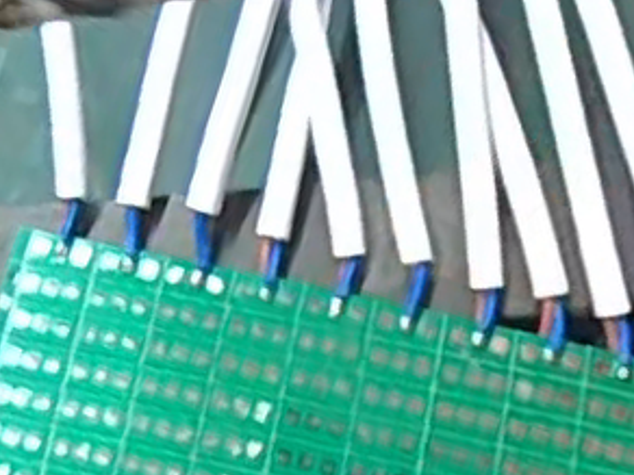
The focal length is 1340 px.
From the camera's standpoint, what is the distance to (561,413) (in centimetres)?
24.2

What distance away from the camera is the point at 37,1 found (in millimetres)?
153

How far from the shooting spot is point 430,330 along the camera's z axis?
24.3 cm

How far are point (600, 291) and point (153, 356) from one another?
0.080m

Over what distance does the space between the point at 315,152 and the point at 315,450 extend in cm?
5.3

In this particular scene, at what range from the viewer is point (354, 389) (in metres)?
0.240

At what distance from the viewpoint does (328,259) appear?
244 millimetres

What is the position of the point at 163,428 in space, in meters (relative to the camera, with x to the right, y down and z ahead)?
(-0.027, 0.034, 0.236)

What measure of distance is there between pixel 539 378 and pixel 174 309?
65 mm

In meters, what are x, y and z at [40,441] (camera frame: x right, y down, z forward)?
(-0.049, 0.036, 0.235)

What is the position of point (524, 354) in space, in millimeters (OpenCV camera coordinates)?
(36, 21, 244)

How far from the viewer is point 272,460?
0.771 feet

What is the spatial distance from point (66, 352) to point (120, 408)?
0.047ft

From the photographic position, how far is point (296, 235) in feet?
0.803

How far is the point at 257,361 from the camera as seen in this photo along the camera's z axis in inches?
9.45

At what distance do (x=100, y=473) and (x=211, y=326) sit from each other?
0.032 metres

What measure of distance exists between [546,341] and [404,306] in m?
0.025

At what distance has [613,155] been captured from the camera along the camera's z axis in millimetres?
250
